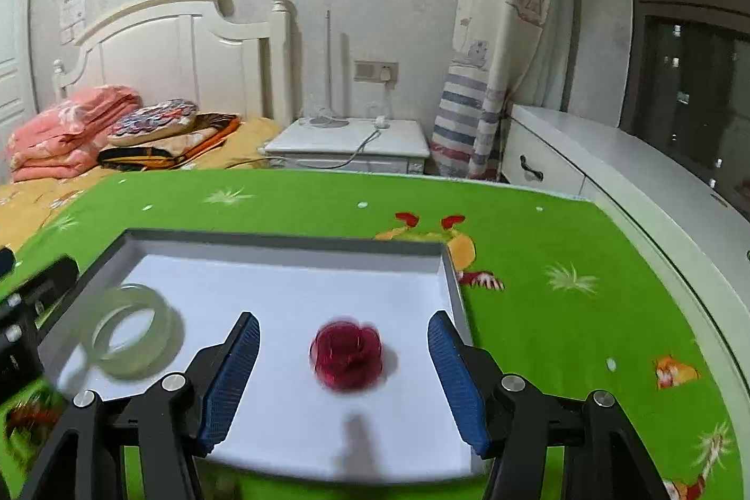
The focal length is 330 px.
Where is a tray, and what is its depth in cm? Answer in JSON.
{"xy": [393, 431], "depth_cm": 15.4}
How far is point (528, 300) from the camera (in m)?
0.232
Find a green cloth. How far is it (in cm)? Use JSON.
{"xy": [599, 333], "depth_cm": 19.4}
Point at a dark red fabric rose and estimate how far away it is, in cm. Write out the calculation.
Location: (346, 353)
Opposite edges: (310, 355), (381, 355)
Size in the image = 381 - 310 = 71 px
Real size ~ 4.0 cm
Distance from the camera = focal length * real size / size in the image = 330 * 4.0 / 71 = 18.6 cm
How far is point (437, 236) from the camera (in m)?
0.311
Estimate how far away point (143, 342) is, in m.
0.177
